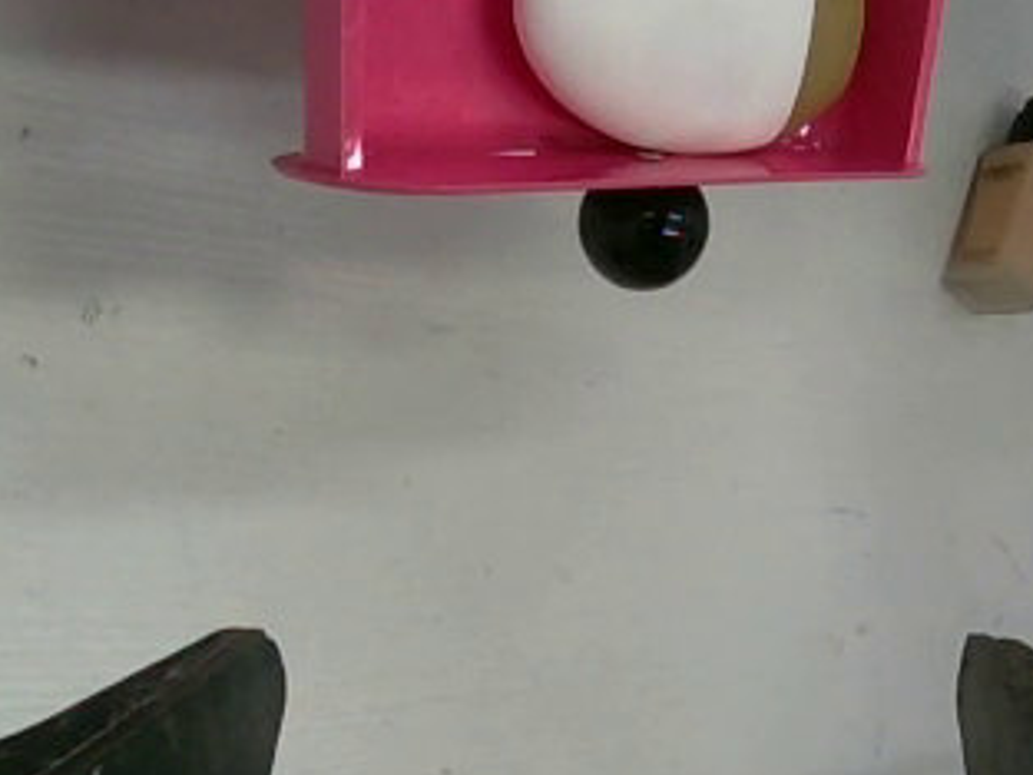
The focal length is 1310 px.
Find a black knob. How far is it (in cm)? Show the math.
Location: (643, 236)
Edge pixels: (584, 241), (706, 236)
Apparent size = sqrt((706 - 584)^2 + (241 - 236)^2) = 122 px
Actual size ≈ 2.8 cm
Depth = focal length * actual size / apparent size = 1310 * 2.8 / 122 = 30.1 cm
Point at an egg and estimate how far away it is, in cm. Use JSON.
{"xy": [690, 11], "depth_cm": 28.3}
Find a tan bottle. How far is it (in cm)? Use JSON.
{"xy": [998, 266], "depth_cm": 55.0}
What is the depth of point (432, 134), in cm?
27.3
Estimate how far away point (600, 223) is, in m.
0.30
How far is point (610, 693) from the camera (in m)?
0.46
